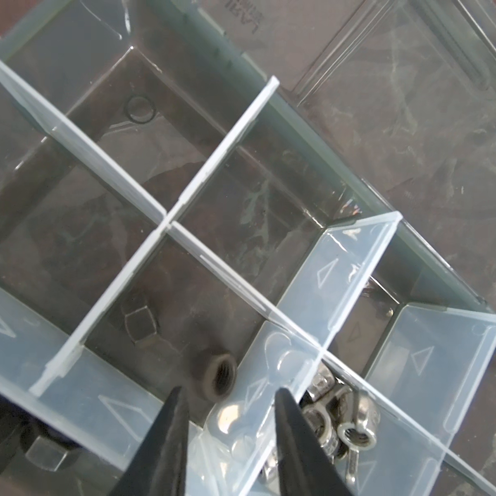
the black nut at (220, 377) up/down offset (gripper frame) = 3.7 centimeters down
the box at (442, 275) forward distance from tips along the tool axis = 5.4 centimeters
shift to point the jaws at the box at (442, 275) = 10.4 centimeters right; 1.4 centimeters up
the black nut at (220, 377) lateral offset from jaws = 0.6 centimeters left
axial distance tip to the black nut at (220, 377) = 4.2 centimeters
